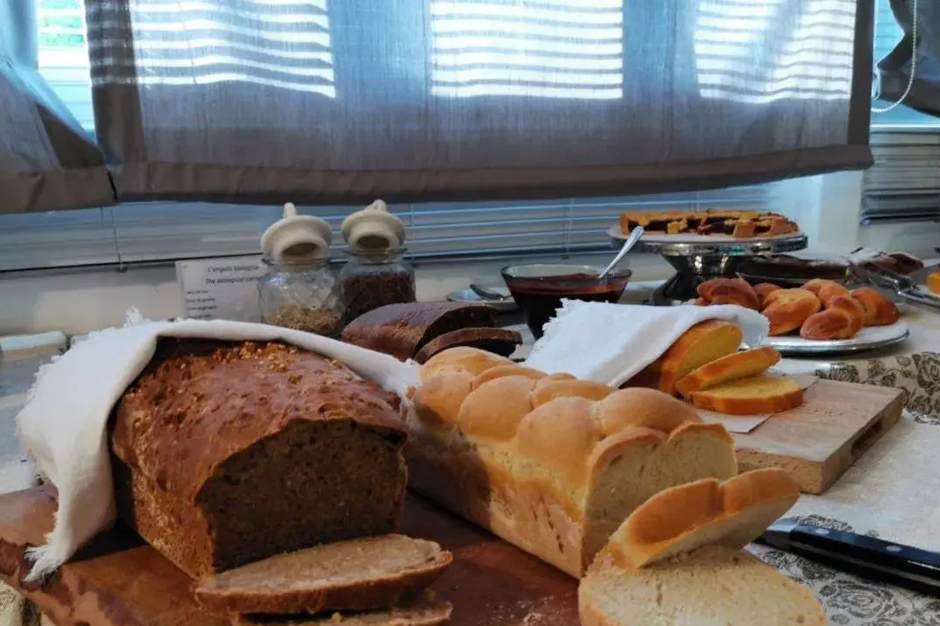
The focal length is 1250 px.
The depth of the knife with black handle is 64.8 centimetres.
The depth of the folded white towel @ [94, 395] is 68.1 centimetres.
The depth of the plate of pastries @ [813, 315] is 114.1 centimetres.
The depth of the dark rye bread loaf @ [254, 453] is 60.8 centimetres.
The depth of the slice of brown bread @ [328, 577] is 58.0 centimetres.
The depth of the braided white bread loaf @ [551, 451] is 64.5 centimetres.
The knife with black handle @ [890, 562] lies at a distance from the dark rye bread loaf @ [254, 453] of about 32.8 centimetres.
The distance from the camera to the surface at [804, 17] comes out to 157.5 centimetres.
